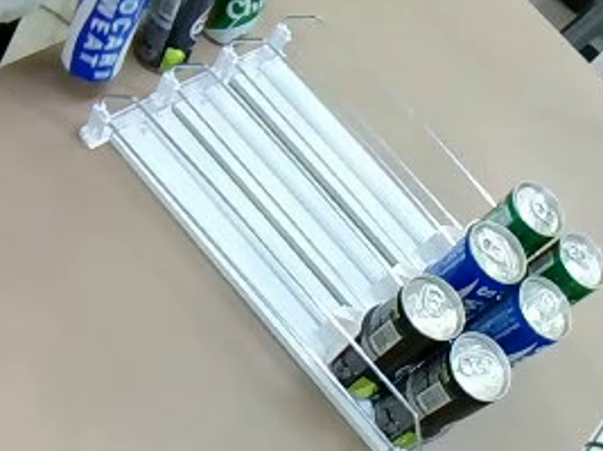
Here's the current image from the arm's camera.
Quick one: depth of the surface at (134, 427)? Tell me briefly.
Around 563 millimeters.
Camera-wise, the surface at (220, 283) or the surface at (488, 118), which is closer? Answer in a sentence.
The surface at (220, 283) is closer to the camera.
What's the camera depth reading for the surface at (188, 271)? Answer in a sentence.
I'd say 651 millimeters.
depth of the surface at (84, 307)
Tell me briefly.
596 millimeters, roughly.
Of the surface at (28, 341) and the surface at (281, 316), which sits deeper in the scene? Answer in a sentence.
I'd go with the surface at (281, 316).
how far between the surface at (488, 118) and the surface at (188, 271)
Answer in a sentence.
They're about 440 millimeters apart.
What distance separates the surface at (84, 307) from the surface at (281, 316)? Tell me briefly.
About 159 millimeters.
